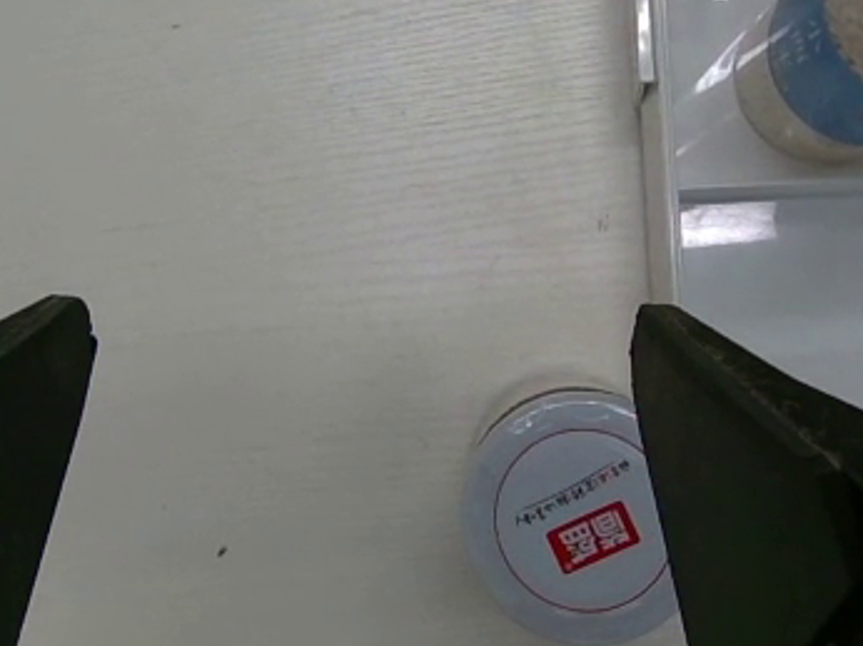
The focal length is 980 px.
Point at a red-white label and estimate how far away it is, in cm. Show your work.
Location: (604, 530)
Edge pixels: (554, 555), (629, 521)
Size in pixels = sqrt((629 - 554)^2 + (555 - 521)^2) = 82 px
Physical size: about 2.0 cm
Distance = focal length * physical size / size in pixels = 980 * 2.0 / 82 = 23.9 cm
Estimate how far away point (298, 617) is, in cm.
33.8
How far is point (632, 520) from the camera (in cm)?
23.8
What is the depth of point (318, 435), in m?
0.344
